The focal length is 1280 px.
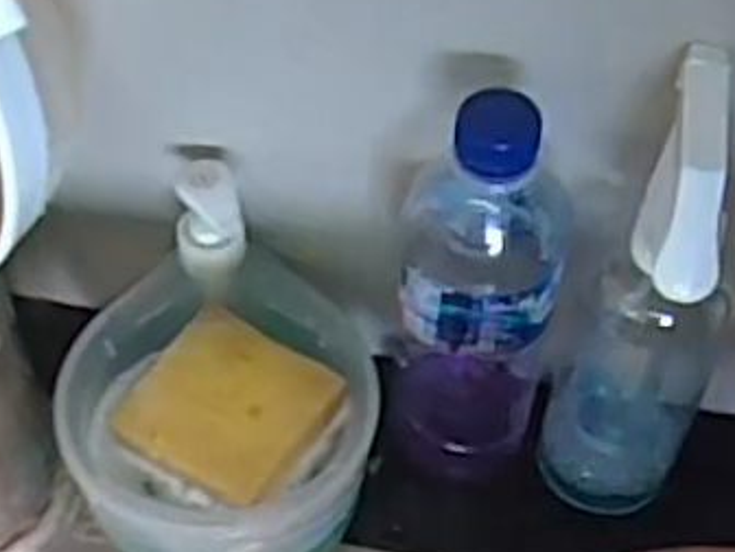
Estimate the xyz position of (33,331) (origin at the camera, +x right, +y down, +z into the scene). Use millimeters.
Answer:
(-191, 32, 722)

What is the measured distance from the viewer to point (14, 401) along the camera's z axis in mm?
552

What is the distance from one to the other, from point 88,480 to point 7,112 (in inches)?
7.43

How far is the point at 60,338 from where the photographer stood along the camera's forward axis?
2.380 ft

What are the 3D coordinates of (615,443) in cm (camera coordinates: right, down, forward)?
(11.9, 8.0, 61.8)

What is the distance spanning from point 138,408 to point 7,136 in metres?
0.18

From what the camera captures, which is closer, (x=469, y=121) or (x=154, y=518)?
(x=469, y=121)

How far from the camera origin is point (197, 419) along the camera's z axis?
1.836 feet

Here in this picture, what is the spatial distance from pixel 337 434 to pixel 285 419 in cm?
3.3

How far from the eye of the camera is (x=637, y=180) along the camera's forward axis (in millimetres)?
529

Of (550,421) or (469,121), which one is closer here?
(469,121)

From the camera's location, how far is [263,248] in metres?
0.60

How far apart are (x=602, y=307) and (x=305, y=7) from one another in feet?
0.56

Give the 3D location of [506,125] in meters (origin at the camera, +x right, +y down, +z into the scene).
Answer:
(0.050, -0.054, 0.463)

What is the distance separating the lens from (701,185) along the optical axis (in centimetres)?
44.1

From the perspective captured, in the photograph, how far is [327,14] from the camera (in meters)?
0.52

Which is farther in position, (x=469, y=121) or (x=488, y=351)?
(x=488, y=351)

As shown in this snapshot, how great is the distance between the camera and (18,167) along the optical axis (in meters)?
0.43

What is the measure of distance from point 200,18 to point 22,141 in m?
0.14

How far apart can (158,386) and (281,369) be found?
55 mm

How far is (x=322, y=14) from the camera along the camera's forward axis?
1.704 ft

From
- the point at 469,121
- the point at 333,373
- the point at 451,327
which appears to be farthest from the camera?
the point at 333,373

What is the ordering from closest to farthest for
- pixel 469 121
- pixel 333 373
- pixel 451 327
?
1. pixel 469 121
2. pixel 451 327
3. pixel 333 373
